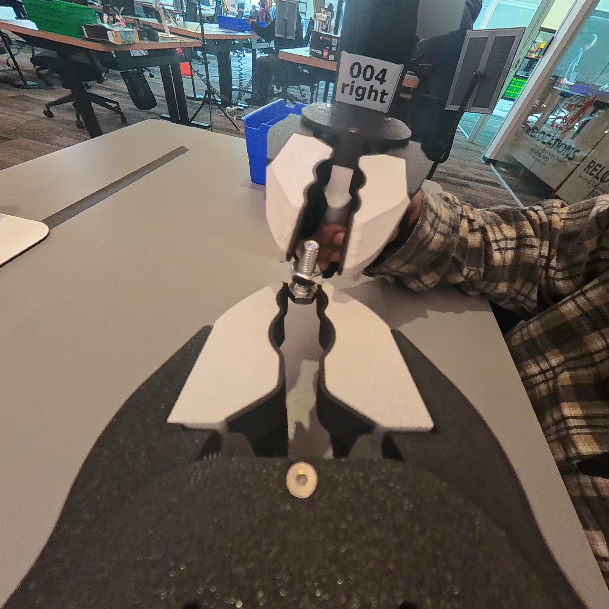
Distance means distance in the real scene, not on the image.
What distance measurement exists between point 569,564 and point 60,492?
33.7cm

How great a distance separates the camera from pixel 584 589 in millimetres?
164

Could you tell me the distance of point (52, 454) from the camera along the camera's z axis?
0.174 meters

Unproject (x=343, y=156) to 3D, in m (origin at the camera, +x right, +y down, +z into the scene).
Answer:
(0.025, -0.095, 0.165)

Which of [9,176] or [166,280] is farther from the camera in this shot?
[9,176]

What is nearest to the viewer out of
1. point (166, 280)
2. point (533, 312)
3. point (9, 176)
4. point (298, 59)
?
point (166, 280)

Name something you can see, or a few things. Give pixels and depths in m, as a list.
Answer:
- table (132, 263): 0.305 m
- bolt (306, 260): 0.108 m

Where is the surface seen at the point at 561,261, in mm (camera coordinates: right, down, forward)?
(306, -51, 304)

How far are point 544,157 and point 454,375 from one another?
3.839 meters

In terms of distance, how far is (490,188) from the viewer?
2.873m

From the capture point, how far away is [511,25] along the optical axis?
3578 mm

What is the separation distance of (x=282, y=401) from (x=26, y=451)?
216 mm

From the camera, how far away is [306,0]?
188.41 inches

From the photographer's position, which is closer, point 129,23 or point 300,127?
point 300,127

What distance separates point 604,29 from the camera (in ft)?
7.566

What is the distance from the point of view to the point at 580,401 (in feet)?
0.846

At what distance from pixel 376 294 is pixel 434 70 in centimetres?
178.7

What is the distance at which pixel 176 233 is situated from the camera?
1.163 feet
